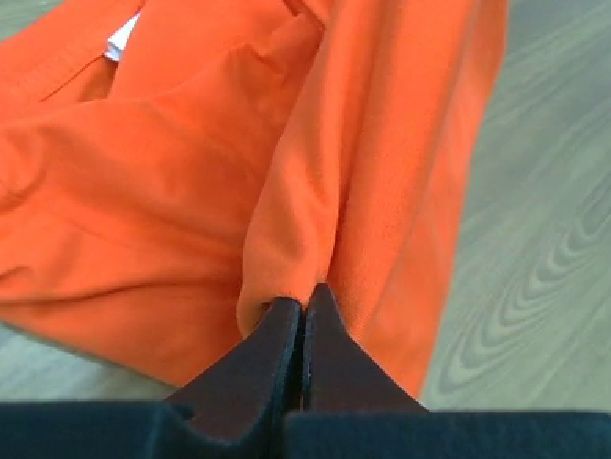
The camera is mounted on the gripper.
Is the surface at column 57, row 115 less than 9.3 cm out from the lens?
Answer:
nope
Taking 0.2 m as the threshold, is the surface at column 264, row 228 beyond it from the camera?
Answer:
nope
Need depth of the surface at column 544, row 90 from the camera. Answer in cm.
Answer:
About 43.1 cm.
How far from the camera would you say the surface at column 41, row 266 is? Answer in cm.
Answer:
About 22.1 cm.
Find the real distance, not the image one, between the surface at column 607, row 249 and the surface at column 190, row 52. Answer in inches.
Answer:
Estimated: 11.8 in.
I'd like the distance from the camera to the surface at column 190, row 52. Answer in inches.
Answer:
Close to 11.1 in.
